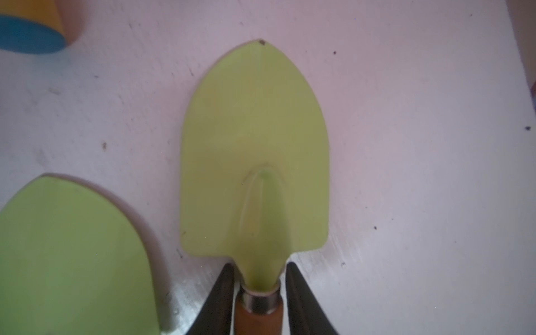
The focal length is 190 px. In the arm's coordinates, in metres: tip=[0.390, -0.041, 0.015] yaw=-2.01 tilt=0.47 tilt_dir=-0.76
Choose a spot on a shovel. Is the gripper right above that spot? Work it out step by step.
Shovel: pixel (255, 150)
Spot straight below the gripper: (259, 274)
Error right in the picture ≈ -0.003 m
Error up in the picture ≈ 0.058 m
Picture right, in the arm's axes = (cos(yaw), sin(yaw)) = (cos(-2.01), sin(-2.01)) = (-0.425, -0.905)
Picture up, in the arm's axes = (-sin(yaw), cos(yaw)) = (0.905, -0.425)
Move = error right × picture right + error up × picture up = -0.003 × (-0.425, -0.905) + 0.058 × (0.905, -0.425) = (0.054, -0.022) m
Goal = tip + move = (0.390, -0.041) + (0.054, -0.022) = (0.444, -0.063) m
Length of the move = √(0.054² + (-0.022)²) = 0.058 m
Lined up (within 0.02 m)? 0.058 ≥ 0.02, so no
